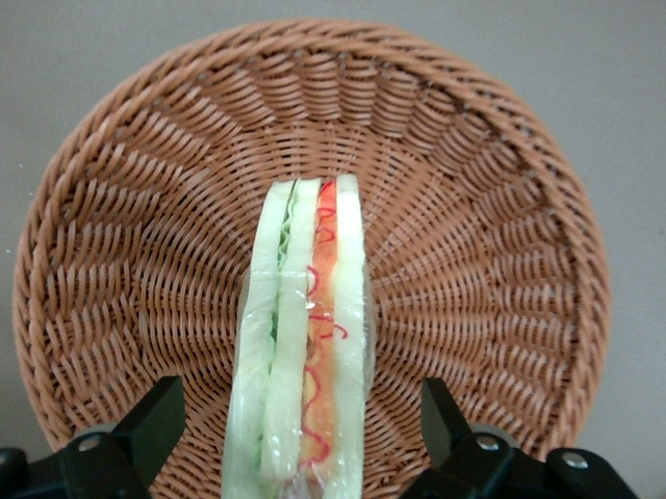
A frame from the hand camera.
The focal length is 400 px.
[request] I need to know which is nearer the camera, the surface at (488, 153) or the surface at (354, 310).
[reply] the surface at (354, 310)
[request] So how far away from us is the surface at (149, 254) in this picture?
[reply] about 23.7 cm
[request] Taking depth into account, what's the distance between the surface at (433, 167) and the surface at (488, 153)?
[reply] about 3.5 cm
[request] how far away is the surface at (611, 361) from the camera in this shot
[reply] about 26.3 cm
[request] Is the surface at (281, 125) at less than 50 cm from the camera?
[reply] yes
[request] What distance is the surface at (457, 314) from the camera at?
[reply] about 23.7 cm
[request] The surface at (433, 167): less than 16 cm from camera?
[reply] no
[request] How far apart, point to point, are the surface at (457, 314) and the surface at (354, 310)?
[reply] about 10.6 cm
